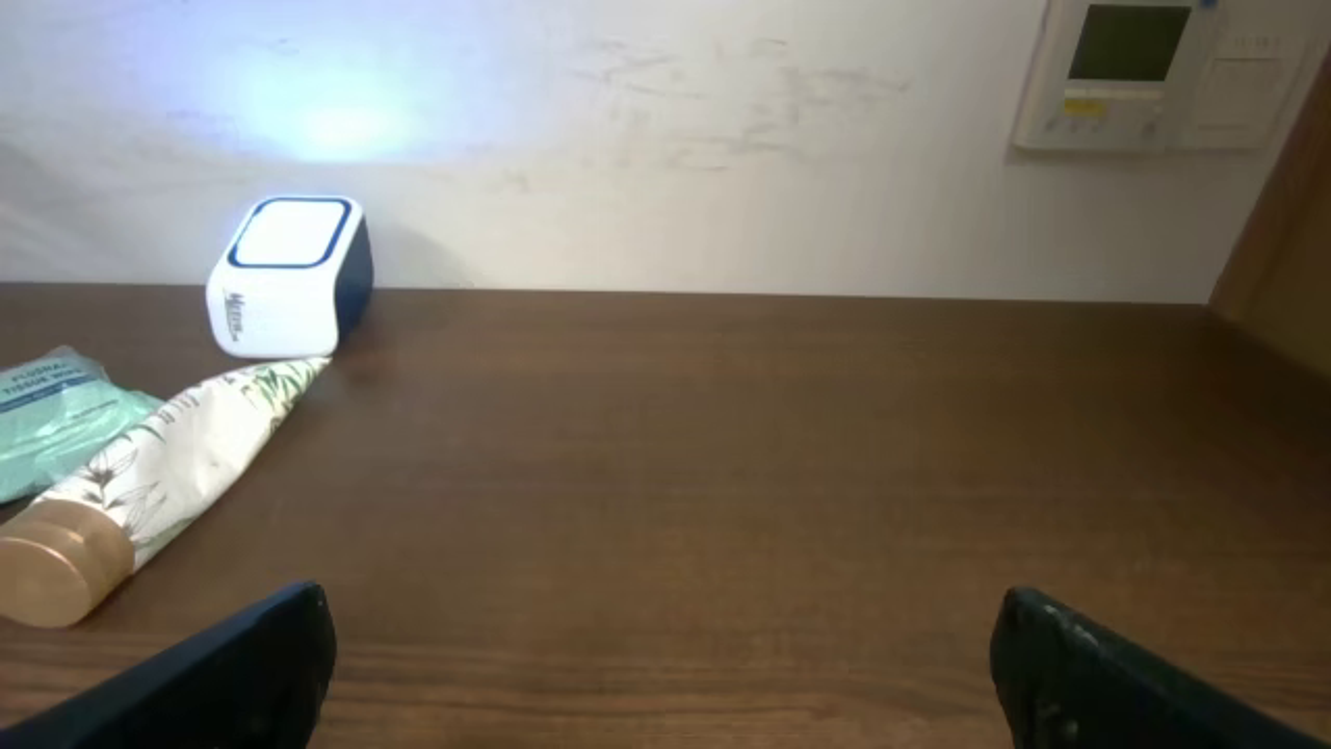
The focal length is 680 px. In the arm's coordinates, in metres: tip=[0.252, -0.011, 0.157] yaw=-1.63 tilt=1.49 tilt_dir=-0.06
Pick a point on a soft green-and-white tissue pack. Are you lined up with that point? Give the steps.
Soft green-and-white tissue pack: pixel (67, 412)
Going straight down, the gripper lands: below the picture
Gap right in the picture ≈ -0.324 m
Gap up in the picture ≈ 0.240 m
Picture right, in the arm's axes = (cos(yaw), sin(yaw)) = (cos(-1.63), sin(-1.63)) = (-0.059, -0.998)
Picture up, in the arm's axes = (-sin(yaw), cos(yaw)) = (0.998, -0.059)
Move = gap right · picture right + gap up · picture up = -0.324 · (-0.059, -0.998) + 0.240 · (0.998, -0.059) = (0.259, 0.309) m
Target = tip + move = (0.252, -0.011) + (0.259, 0.309) = (0.511, 0.298) m
Length of the move = √(0.259² + 0.309²) = 0.403 m
Lined up (within 0.02 m)? 0.403 ≥ 0.02, so no
